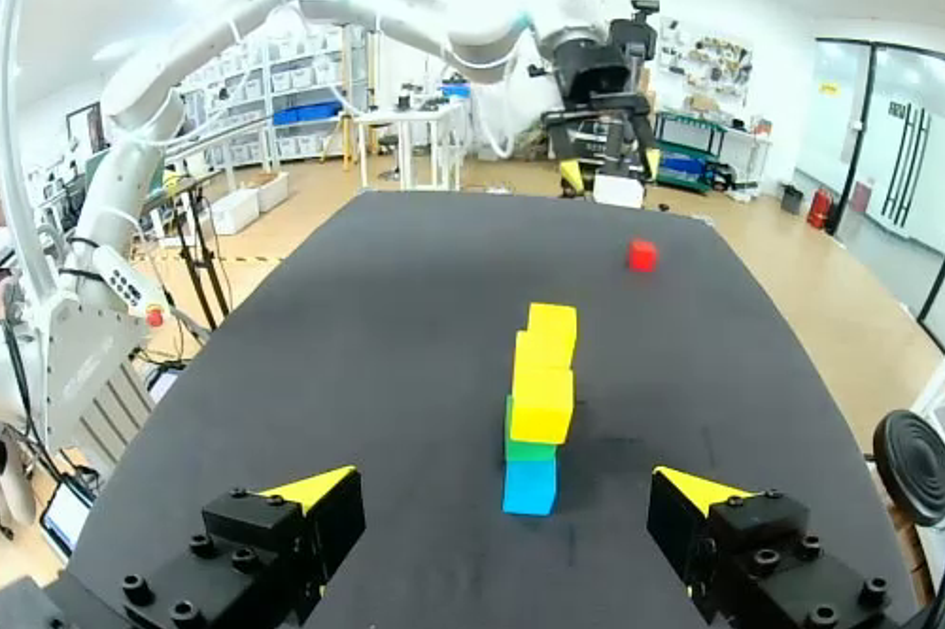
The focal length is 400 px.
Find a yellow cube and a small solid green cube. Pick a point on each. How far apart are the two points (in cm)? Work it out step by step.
Yellow cube: at (543, 390), depth ≈ 20.6 cm
Small solid green cube: at (515, 450), depth ≈ 23.3 cm
Gap in the image plane ≈ 4.4 cm
Depth gap = 23.3 - 20.6 = 2.7 cm
Distance = √(gap in the image plane² + depth gap²) = √(4.4² + 2.7²) = 5.2 cm
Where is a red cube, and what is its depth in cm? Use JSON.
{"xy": [645, 254], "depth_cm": 49.4}
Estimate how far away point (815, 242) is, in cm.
296.4
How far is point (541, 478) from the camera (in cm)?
22.7
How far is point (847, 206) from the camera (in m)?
3.061
